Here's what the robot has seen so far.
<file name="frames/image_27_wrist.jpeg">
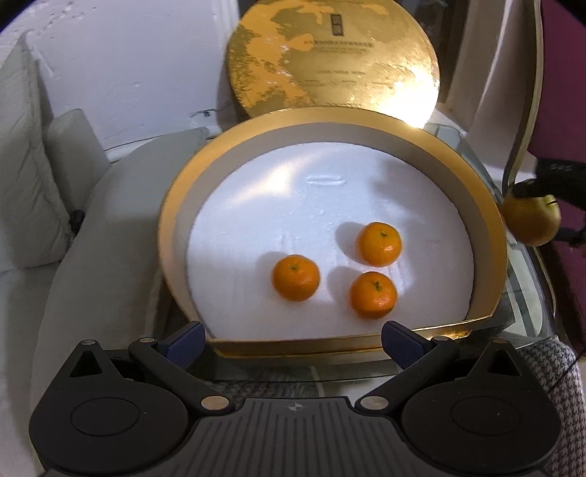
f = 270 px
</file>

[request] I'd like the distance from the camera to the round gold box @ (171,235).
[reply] 27.0 cm
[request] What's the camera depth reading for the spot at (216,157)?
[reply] 33.3 cm
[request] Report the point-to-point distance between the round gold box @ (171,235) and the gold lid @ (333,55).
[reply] 38.4 cm
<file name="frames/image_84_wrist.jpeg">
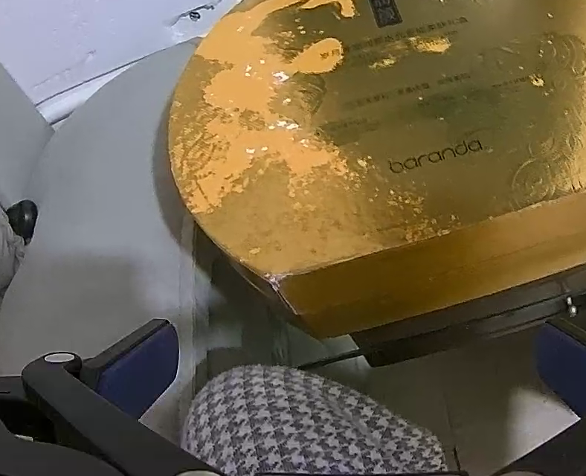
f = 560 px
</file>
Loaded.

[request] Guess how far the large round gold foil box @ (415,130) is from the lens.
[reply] 33.4 cm
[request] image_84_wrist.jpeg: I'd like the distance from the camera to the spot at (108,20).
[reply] 66.0 cm
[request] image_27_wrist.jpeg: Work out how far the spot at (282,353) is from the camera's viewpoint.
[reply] 20.2 cm
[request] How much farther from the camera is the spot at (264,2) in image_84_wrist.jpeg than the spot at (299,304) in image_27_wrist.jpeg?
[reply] 18.7 cm
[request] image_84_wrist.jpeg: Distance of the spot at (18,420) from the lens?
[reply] 9.1 cm
